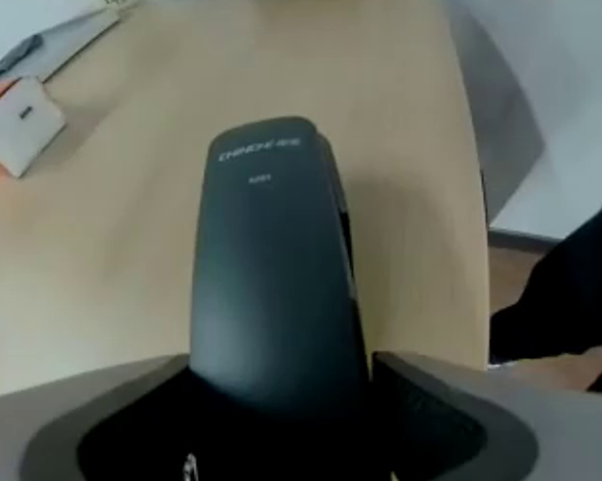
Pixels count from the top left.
1. The spot at (82,123) or the handset at (276,291): which one is nearer the camera?
handset at (276,291)
2. The spot at (521,136) or the spot at (152,173): which one is nearer the camera?
spot at (152,173)
3. The spot at (212,86) or the spot at (404,342): which one is nearer the camera?
spot at (404,342)
